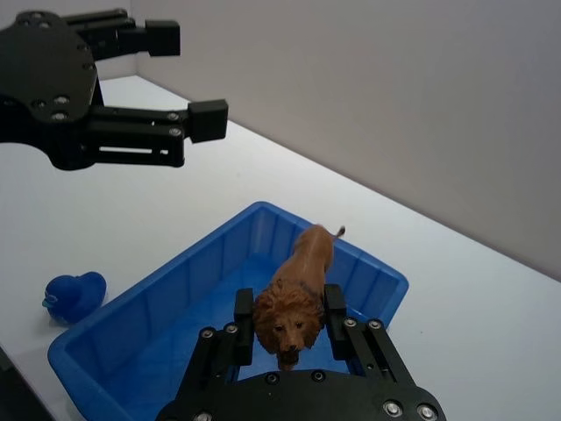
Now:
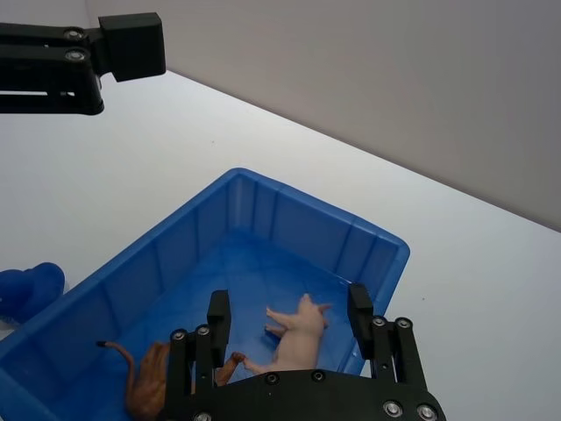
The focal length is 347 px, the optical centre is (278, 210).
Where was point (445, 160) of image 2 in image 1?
[448, 205]
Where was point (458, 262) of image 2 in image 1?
[455, 300]
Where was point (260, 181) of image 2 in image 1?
[280, 214]
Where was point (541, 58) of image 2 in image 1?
[533, 122]
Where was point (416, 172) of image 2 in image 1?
[421, 214]
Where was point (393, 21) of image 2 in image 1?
[404, 81]
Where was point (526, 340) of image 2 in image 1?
[514, 376]
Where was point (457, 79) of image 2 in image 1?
[459, 134]
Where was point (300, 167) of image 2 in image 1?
[314, 202]
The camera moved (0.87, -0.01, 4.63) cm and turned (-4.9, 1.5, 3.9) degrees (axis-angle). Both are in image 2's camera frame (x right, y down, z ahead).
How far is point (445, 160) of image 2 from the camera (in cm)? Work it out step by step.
In image 1: (448, 205)
Lens distortion: small
Corrected for the turn = (448, 205) rotated by (4.9, -1.5, -3.9) degrees = (436, 164)
Shift in x = 436 - 445 = -9 px, too small to triangulate
Estimated depth ≈ 47.8 cm
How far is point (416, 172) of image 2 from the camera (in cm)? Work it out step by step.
In image 1: (421, 214)
Lens distortion: small
Corrected for the turn = (421, 214) rotated by (4.9, -1.5, -3.9) degrees = (410, 175)
Shift in x = 410 - 416 = -6 px, too small to triangulate
Estimated depth ≈ 50.9 cm
